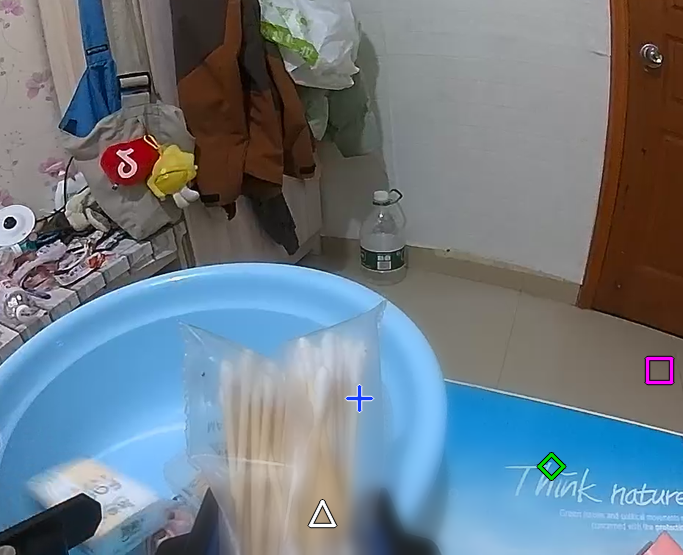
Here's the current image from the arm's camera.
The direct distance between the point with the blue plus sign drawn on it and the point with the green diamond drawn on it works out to 21.9 cm.
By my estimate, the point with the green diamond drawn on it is 25.4 cm from the camera.
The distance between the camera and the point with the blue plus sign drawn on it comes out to 10.7 cm.
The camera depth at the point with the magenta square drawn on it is 113.6 cm.
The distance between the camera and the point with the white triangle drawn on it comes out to 9.3 cm.
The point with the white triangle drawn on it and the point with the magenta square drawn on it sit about 145.9 cm from each other.
